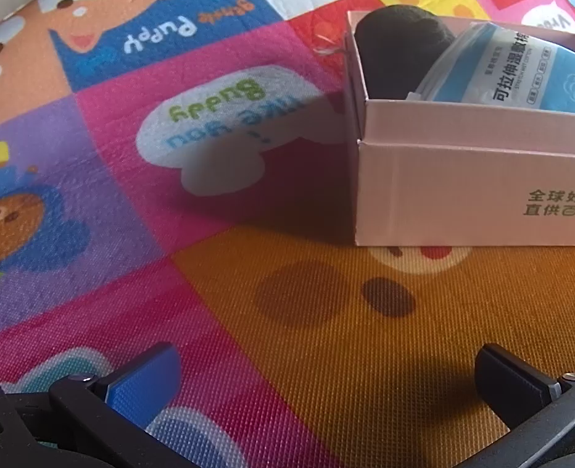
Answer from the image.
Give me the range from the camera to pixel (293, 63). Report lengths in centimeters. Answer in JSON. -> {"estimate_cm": 36.8}
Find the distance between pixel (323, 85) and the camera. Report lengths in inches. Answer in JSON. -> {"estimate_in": 14.1}
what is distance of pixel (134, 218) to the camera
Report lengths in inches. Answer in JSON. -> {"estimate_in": 9.3}
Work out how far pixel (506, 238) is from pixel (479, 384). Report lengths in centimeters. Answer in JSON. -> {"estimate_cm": 8.8}
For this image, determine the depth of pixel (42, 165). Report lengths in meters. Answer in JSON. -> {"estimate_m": 0.287}
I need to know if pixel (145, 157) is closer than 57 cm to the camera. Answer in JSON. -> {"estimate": true}
